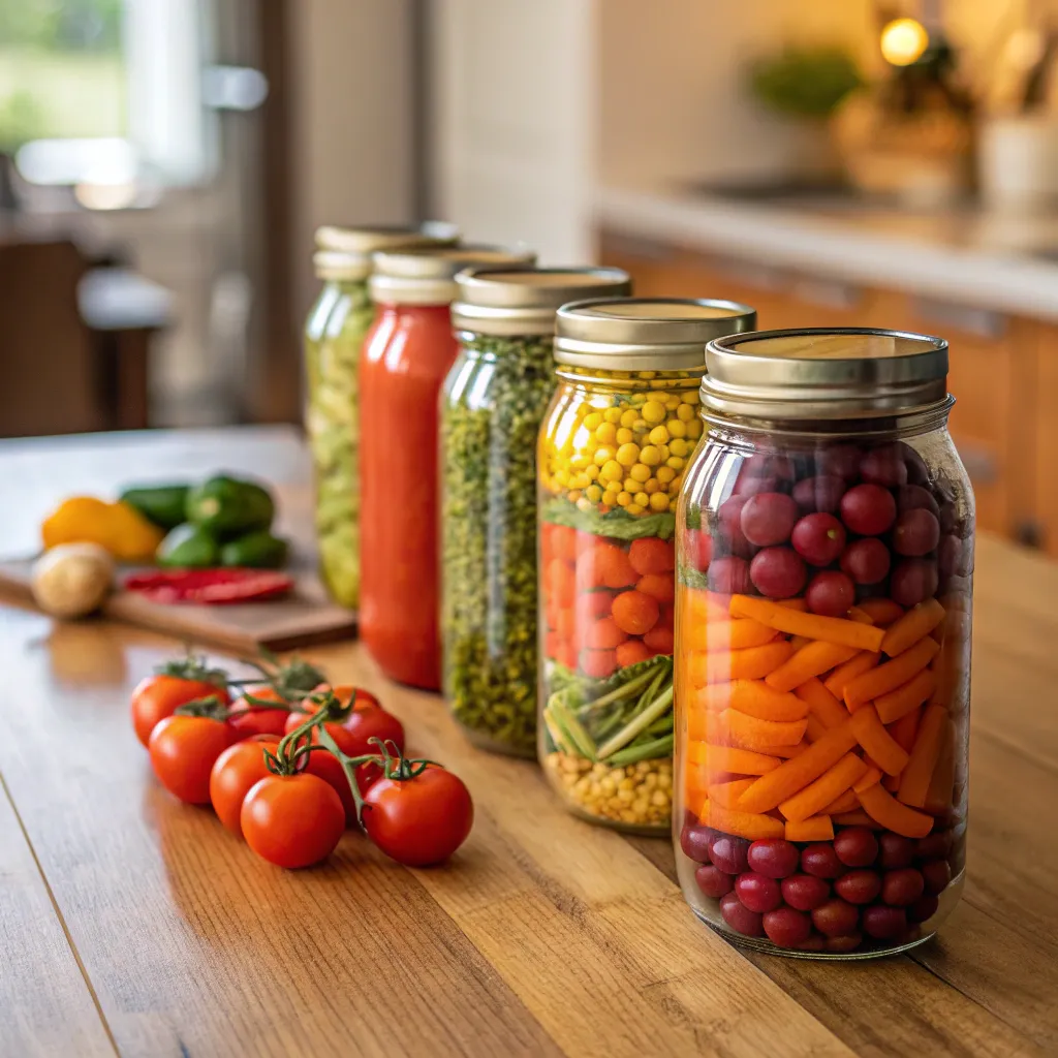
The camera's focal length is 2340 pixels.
Could a parallel gripper set to 0.034 metres close around the glass mason jar at 822,646? Answer yes or no.
Answer: No.
What size is the jar of green bean at 499,491 along its longest edge?
Answer: I'd put the jar of green bean at 499,491 at 0.173 metres.
Which thing is bigger actually, the jar of yellow corn kernel at 617,547 or the metal jar lid at 825,373?
Answer: The jar of yellow corn kernel, by longest dimension.
From this vantage point, how far off is the red chili pepper at 210,585?
Answer: It's roughly 1.084 metres from the lens.
What is the longest dimension of the glass mason jar at 822,646?
Answer: 0.182 metres or so.
